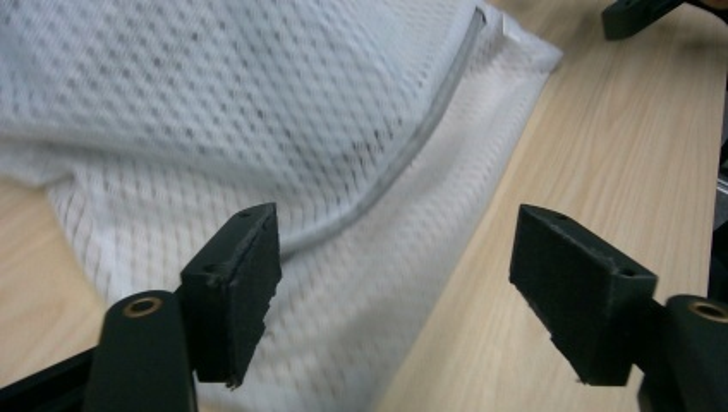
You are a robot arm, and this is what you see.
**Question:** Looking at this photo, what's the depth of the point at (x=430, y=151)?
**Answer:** Depth: 20.6 cm.

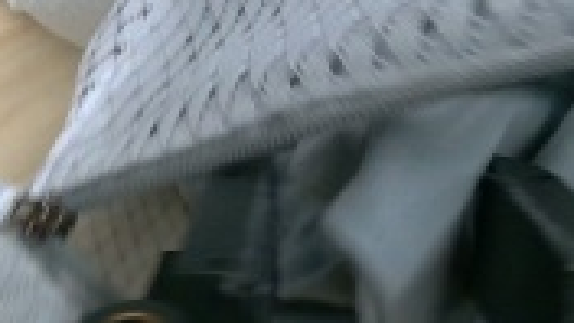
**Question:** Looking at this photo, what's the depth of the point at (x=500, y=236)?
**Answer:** Depth: 9.2 cm.

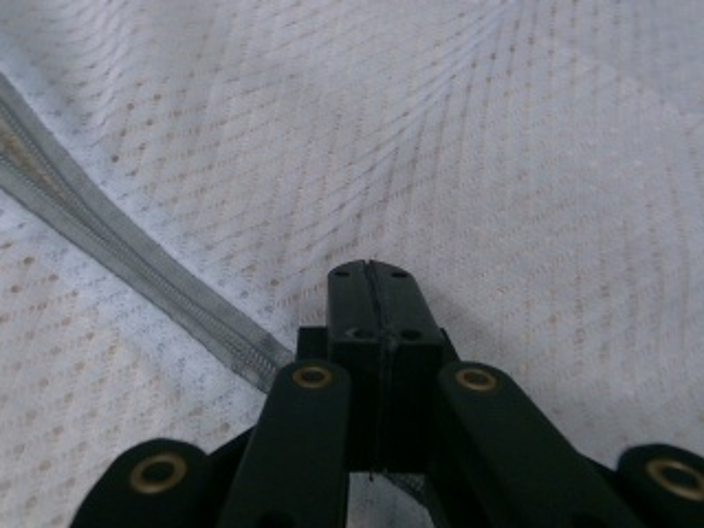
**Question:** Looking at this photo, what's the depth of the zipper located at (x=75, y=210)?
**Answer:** Depth: 11.3 cm.

